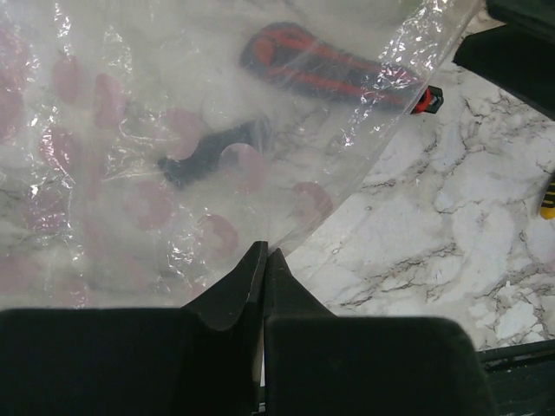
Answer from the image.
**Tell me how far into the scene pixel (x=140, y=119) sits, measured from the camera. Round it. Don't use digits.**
Twenty-one centimetres

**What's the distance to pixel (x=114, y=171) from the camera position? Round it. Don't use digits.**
Twenty-two centimetres

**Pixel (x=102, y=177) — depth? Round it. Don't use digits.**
Twenty-one centimetres

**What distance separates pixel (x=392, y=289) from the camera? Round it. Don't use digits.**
Thirty centimetres

